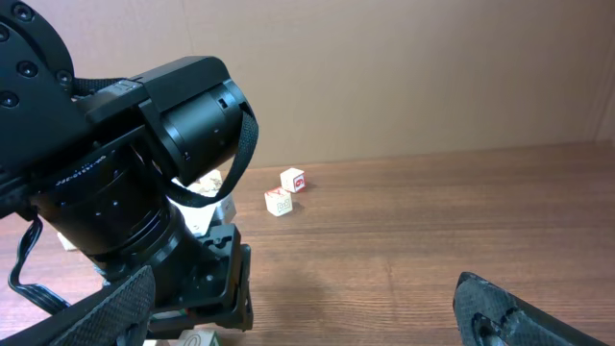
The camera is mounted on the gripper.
Which side would I find the pale block at [279, 200] on relative to my fingers, left or right?
Left, I think.
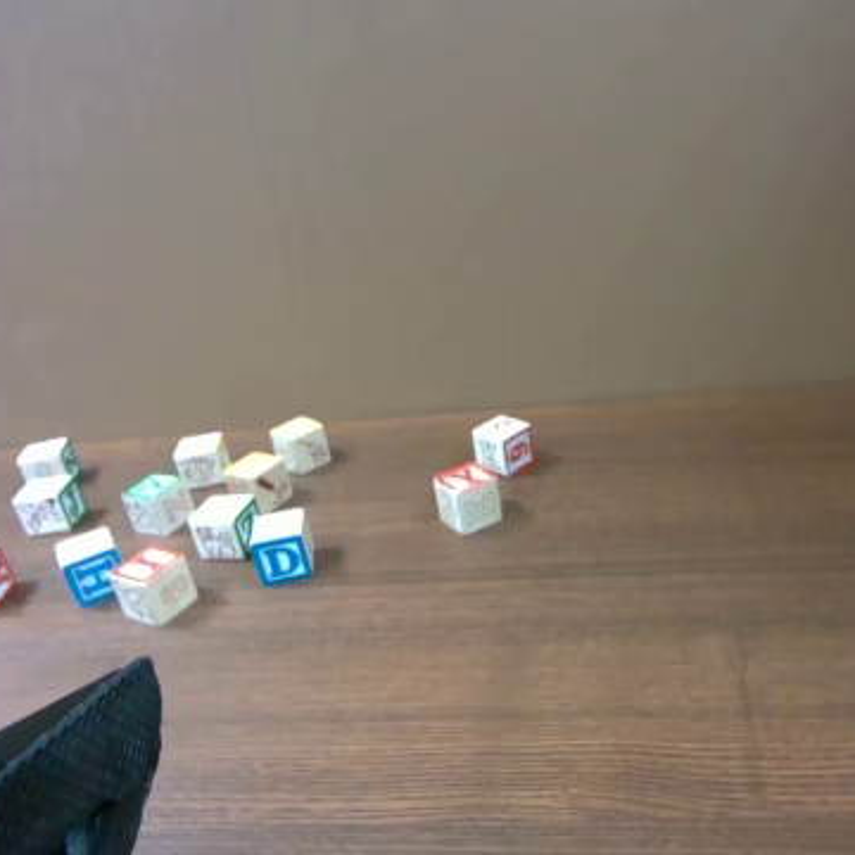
Which side would I find the pale block at [150, 578] on relative to my fingers, left or right?
Left, I think.
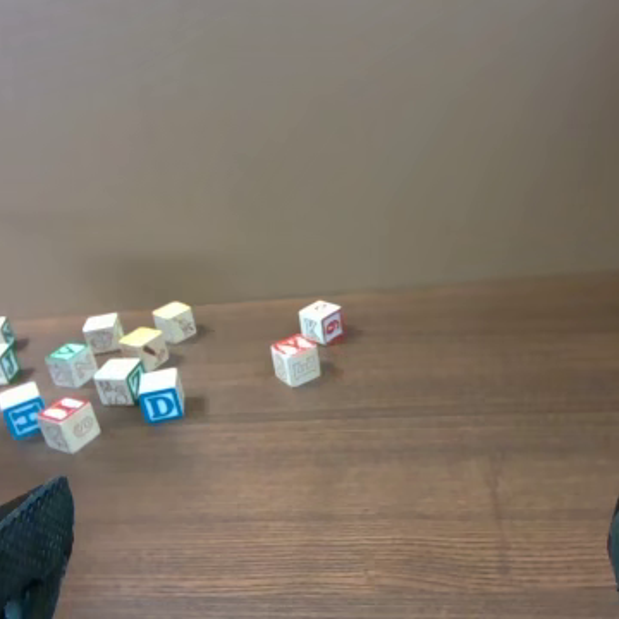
Which side would I find the pale block at [296, 355] on relative to my fingers, left or right?
Left, I think.
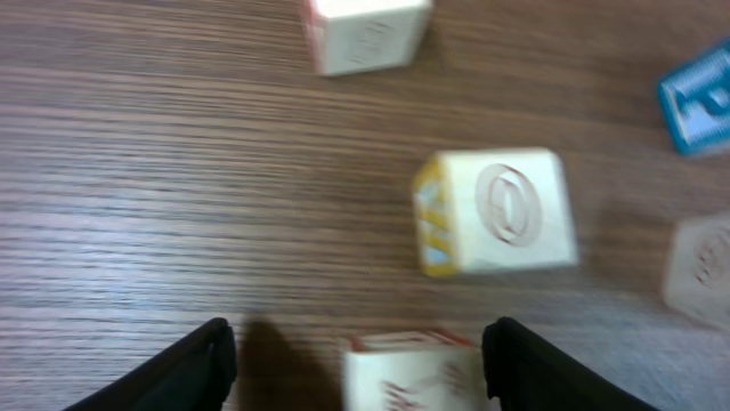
Which side would I find the pale block at [698, 275] on relative to my fingers, left or right?
Right, I think.
